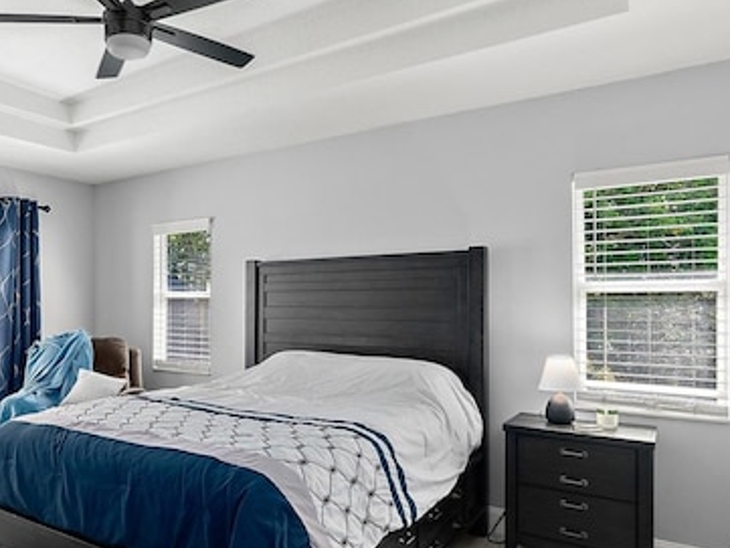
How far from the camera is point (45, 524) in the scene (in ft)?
6.64

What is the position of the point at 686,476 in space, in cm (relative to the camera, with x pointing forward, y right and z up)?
(329, 157, -102)

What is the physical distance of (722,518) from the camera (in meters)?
3.20

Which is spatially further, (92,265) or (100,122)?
(92,265)

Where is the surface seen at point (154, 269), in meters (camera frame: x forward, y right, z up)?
(5.08, -1.84, 0.04)

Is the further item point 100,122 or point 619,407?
point 100,122

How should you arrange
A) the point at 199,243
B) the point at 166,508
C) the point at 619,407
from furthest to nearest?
the point at 199,243
the point at 619,407
the point at 166,508

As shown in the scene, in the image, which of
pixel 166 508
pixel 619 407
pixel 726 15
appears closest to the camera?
pixel 166 508

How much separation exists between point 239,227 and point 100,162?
1.26m

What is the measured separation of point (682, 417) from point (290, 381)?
2016 mm

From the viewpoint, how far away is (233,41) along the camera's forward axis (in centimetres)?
338

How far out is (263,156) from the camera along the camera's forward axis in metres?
4.59

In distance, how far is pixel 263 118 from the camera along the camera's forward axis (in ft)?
12.4

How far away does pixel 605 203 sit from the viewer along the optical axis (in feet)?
11.6

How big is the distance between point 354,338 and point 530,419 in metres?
1.18

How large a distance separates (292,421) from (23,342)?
3249mm

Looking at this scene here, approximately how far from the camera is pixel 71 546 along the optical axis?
1.92 metres

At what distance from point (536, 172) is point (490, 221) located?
35 cm

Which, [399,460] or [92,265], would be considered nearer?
[399,460]

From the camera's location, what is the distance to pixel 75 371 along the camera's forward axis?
4.05 metres

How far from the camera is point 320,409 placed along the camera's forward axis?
279 cm

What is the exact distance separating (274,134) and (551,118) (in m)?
1.70

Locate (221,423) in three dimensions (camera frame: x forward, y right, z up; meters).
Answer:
(2.39, -0.59, -0.61)
